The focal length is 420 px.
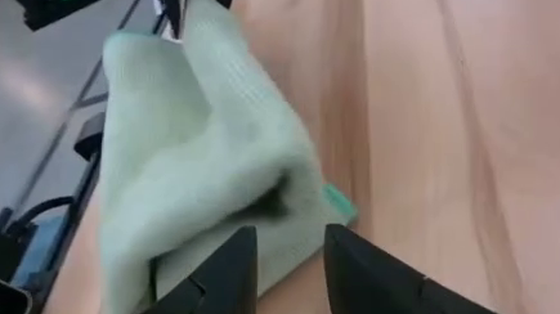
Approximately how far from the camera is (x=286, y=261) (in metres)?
0.170

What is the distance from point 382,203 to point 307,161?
0.147 feet

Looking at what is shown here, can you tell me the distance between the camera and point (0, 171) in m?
1.982

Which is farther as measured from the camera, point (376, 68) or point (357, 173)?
point (376, 68)

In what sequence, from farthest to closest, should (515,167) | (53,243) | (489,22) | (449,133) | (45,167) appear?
1. (45,167)
2. (53,243)
3. (489,22)
4. (449,133)
5. (515,167)

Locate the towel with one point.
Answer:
(202, 169)

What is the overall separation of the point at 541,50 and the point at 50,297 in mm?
278

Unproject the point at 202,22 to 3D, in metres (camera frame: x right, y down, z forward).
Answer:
(-0.036, -0.061, 0.189)

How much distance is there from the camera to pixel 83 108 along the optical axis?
2.061m

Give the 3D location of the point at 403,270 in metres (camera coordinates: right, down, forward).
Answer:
(0.023, 0.021, 0.079)

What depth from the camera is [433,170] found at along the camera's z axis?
0.178 meters

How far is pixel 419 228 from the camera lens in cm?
16.5

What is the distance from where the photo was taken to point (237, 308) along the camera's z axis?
0.065 meters

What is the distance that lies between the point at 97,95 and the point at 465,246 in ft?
7.267

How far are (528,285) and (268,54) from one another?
203 millimetres

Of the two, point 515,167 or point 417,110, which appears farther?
point 417,110

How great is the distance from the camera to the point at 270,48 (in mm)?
287

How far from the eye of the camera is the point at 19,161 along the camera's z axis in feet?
6.471
